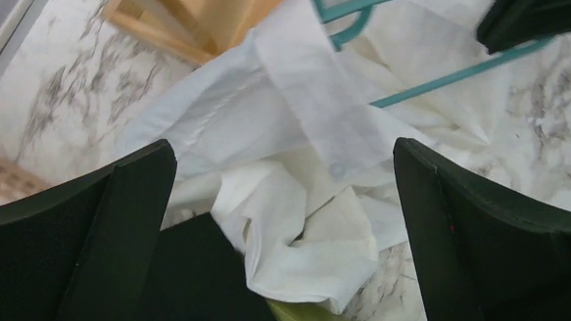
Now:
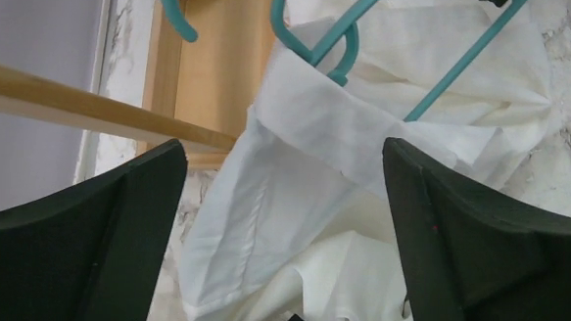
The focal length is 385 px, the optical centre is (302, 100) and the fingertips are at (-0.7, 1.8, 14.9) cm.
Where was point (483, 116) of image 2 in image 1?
[431, 127]
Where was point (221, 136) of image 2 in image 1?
[203, 32]
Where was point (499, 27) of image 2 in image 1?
[485, 68]
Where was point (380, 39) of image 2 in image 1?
[386, 22]
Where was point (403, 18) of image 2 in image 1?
[414, 13]
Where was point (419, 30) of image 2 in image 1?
[422, 31]
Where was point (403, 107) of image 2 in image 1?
[375, 90]
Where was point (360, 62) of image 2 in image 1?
[360, 32]
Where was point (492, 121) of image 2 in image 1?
[435, 134]
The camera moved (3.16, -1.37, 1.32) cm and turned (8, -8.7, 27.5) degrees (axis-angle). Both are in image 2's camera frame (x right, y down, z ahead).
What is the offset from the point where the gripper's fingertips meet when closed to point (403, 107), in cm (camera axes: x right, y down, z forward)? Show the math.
Same point in image 1: (375, 90)
Lens distortion: small
With the camera's turn undone = (375, 90) rotated by (-8, 8.7, -27.5) degrees = (435, 94)
Shift in x = 435 - 403 = 32 px
Pixels from centre = 435 - 302 = 133 px
Depth = (focal length × move right - pixels from centre × move ahead) / shift = (385 × 3.16 - 133 × 1.32) / 32 = (1216.6 - 175.56) / 32 = 1041.04 / 32 = 32.5 cm
Right of the camera = (x - centre x) × depth / focal length = (403 - 302) × 32.5 / 385 = 8.5 cm
Down from the camera = (y - centre y) × depth / focal length = (107 - 100) × 32.5 / 385 = 0.6 cm
Offset = (right, down, depth) - fingertips = (8.5, 0.6, 32.5) - (-0.7, 1.8, 14.9) = (9.2, -1.2, 17.6) cm
Would closing now pinch that exact spot? no
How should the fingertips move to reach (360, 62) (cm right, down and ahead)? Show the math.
Same point in image 1: (360, 32)
Lens distortion: small
With the camera's turn undone = (360, 32) rotated by (-8, 8.7, -27.5) degrees = (391, 50)
Shift in x = 391 - 360 = 31 px
Pixels from centre = 391 - 302 = 89 px
Depth = (focal length × move right - pixels from centre × move ahead) / shift = (385 × 3.16 - 89 × 1.32) / 31 = (1216.6 - 117.48) / 31 = 1099.12 / 31 = 35.5 cm
Right of the camera = (x - centre x) × depth / focal length = (360 - 302) × 35.5 / 385 = 5.3 cm
Down from the camera = (y - centre y) × depth / focal length = (62 - 100) × 35.5 / 385 = -3.5 cm
Offset = (right, down, depth) - fingertips = (5.3, -3.5, 35.5) - (-0.7, 1.8, 14.9) = (6.0, -5.3, 20.6) cm
Would closing now pinch that exact spot? no
